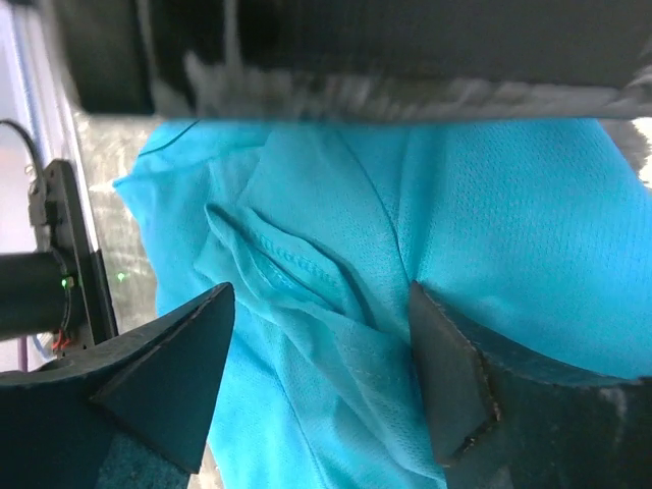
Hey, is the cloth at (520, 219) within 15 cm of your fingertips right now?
Yep.

